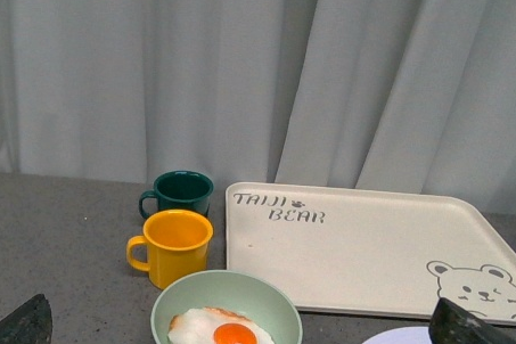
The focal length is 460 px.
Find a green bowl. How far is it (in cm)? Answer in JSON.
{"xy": [227, 289], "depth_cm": 46.6}
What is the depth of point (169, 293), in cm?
44.3
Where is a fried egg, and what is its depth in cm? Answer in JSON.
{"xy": [216, 342], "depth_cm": 42.5}
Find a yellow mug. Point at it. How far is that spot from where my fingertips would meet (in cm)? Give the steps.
Where the fingertips would meet: at (241, 311), depth ≈ 10.2 cm
Yellow mug: at (177, 236), depth ≈ 54.0 cm
Forward = object depth − fingertip depth = 54.0 − 10.2 = 43.8 cm
Right of the fingertips ≈ -3.2 cm
Down from the fingertips ≈ -0.9 cm
Total distance = √(forward² + right² + down²) = √(43.8² + (-3.2)² + (-0.9)²) = 43.9 cm
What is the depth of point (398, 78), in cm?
60.4
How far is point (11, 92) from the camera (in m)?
0.69
